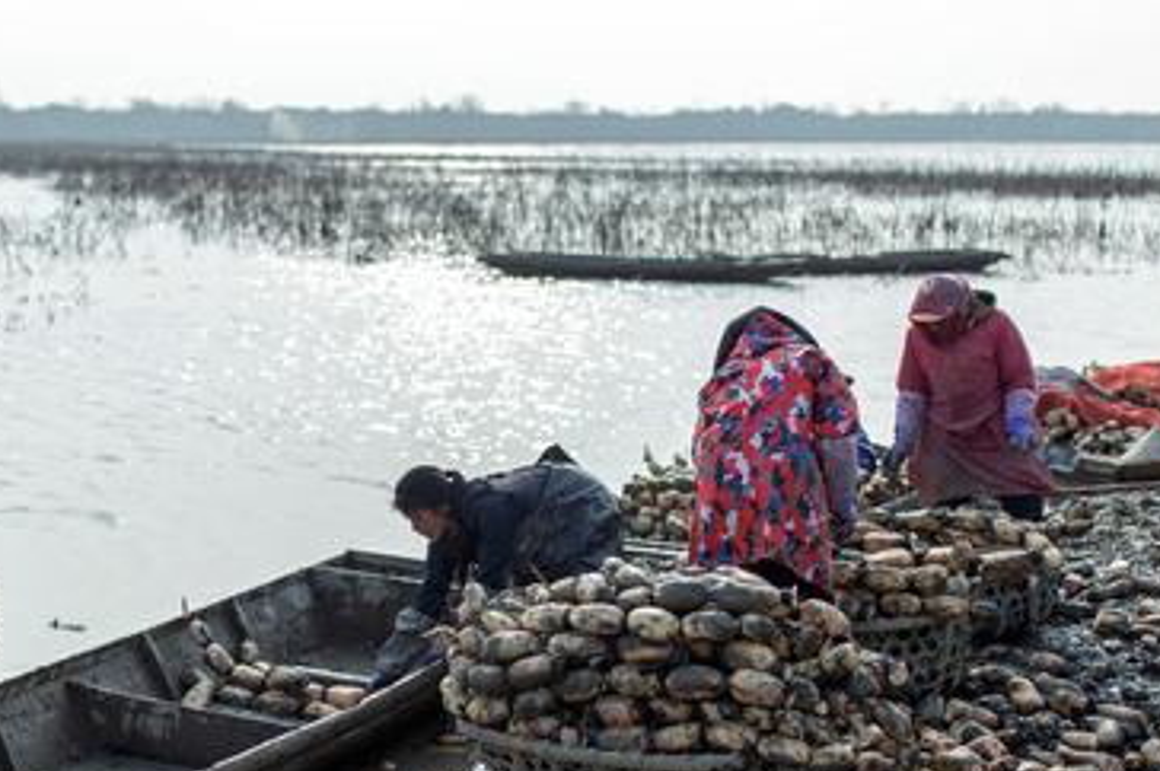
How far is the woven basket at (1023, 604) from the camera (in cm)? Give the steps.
Edge pixels: (975, 620), (1058, 597)
Physical size ≈ 32.8 cm
Size in the image = √((1058 - 975)² + (620 - 597)²) = 86 px
Focal length ≈ 1890 px
Depth = focal length × physical size / size in the image = 1890 × 32.8 / 86 = 720.8 cm
